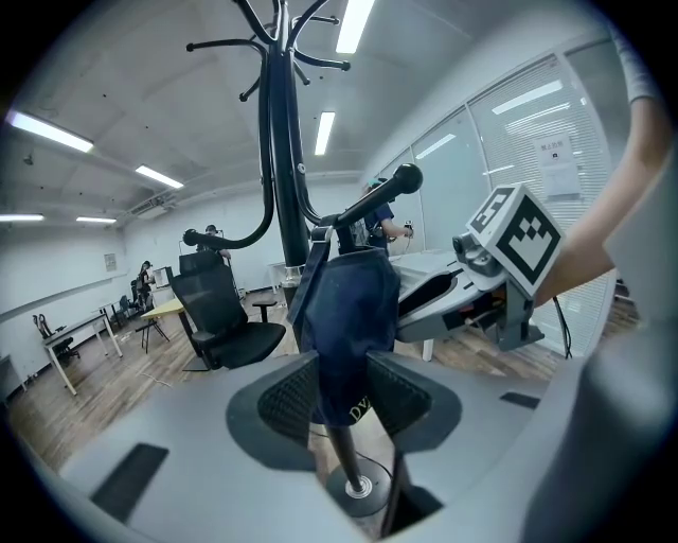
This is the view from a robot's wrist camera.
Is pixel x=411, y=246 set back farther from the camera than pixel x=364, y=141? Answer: No
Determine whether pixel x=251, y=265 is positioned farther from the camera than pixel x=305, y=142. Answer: Yes
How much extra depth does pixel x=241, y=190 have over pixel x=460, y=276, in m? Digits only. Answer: 3.46
